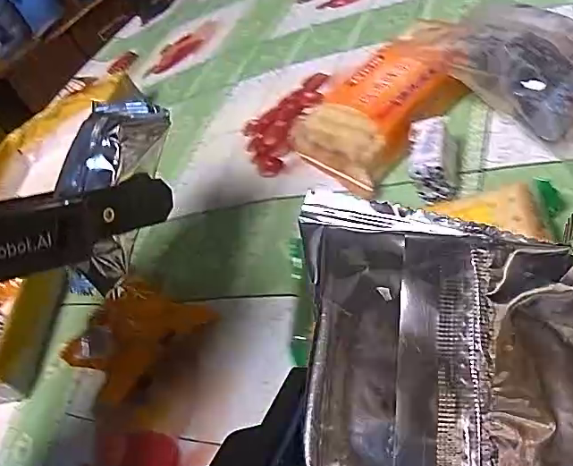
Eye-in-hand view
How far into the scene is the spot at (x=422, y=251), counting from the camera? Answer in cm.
The camera is 11.3cm from the spot at (x=422, y=251).
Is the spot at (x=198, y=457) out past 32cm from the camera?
no
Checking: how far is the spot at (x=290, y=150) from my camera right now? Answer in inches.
Looks like 11.9in.
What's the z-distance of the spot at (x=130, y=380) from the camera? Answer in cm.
That's 25.2cm.
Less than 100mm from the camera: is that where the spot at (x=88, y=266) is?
no
